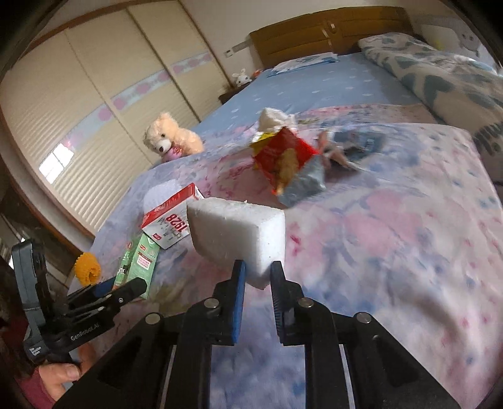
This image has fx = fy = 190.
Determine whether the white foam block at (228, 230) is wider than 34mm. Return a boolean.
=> True
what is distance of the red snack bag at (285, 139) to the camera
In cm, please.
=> 17.9cm.
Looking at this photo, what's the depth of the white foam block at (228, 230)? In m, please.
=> 0.120m.
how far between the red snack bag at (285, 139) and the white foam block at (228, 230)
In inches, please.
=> 4.4in.
